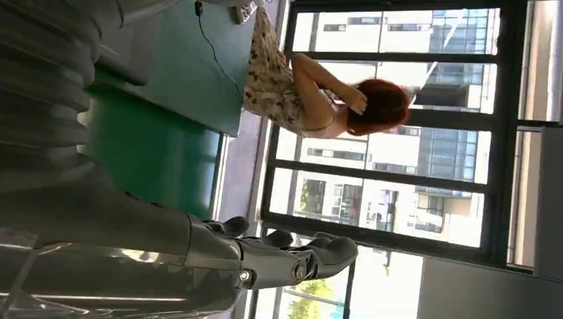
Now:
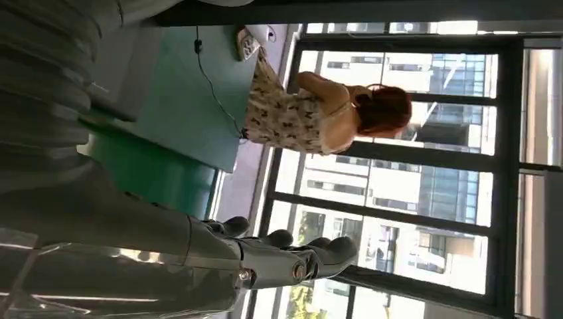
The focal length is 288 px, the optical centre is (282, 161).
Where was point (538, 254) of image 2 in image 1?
[532, 209]
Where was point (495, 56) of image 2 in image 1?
[498, 11]
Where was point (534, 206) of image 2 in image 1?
[530, 163]
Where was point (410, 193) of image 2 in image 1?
[409, 157]
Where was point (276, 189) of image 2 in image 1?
[277, 157]
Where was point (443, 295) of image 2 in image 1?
[441, 250]
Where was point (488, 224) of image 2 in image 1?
[485, 182]
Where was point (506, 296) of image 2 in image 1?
[499, 248]
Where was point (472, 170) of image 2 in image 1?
[471, 130]
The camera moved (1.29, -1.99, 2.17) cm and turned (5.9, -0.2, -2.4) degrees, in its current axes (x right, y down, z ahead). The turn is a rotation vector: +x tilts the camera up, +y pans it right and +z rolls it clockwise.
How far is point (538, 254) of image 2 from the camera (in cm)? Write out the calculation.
In image 1: (532, 209)
Lens distortion: small
Corrected for the turn = (532, 209) rotated by (-5.9, 0.2, 2.4) degrees = (537, 251)
Parallax in y = 251 - 254 = -3 px, too small to triangulate
Depth by eye ~ 189.7 cm
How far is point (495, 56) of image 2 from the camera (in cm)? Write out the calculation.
In image 1: (498, 11)
Lens distortion: small
Corrected for the turn = (498, 11) rotated by (-5.9, 0.2, 2.4) degrees = (495, 55)
Parallax in y = 55 - 56 = -1 px, too small to triangulate
Depth by eye ~ 233.8 cm
